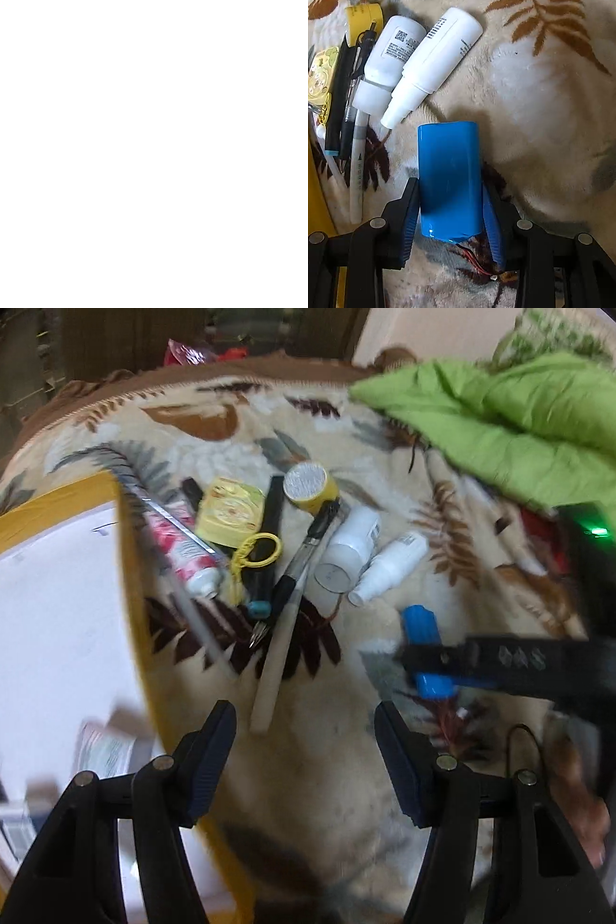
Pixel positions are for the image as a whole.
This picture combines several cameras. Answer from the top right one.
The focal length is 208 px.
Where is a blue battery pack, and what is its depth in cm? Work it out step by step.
Location: (449, 175)
Edges: (419, 184), (482, 180)
Span in the image = √((482 - 419)² + (184 - 180)²) = 63 px
True span ≈ 3.5 cm
Depth = focal length × true span / span in the image = 208 × 3.5 / 63 = 11.6 cm
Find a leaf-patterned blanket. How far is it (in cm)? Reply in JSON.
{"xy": [570, 85], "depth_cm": 10.5}
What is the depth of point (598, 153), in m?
0.095
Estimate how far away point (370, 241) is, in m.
0.065
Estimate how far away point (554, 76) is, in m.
0.110
